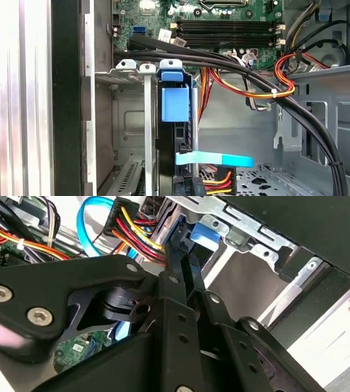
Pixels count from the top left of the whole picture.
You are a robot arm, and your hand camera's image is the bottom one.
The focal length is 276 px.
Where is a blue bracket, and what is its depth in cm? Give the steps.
Position in the image: (202, 237)
Opposite edges: (192, 230), (218, 243)
Apparent size = √((218 - 192)² + (243 - 230)²) = 29 px
Physical size ≈ 1.6 cm
Depth = focal length · physical size / apparent size = 276 · 1.6 / 29 = 15.2 cm
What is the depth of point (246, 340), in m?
0.098
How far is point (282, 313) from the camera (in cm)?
16.6
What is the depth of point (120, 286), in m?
0.106
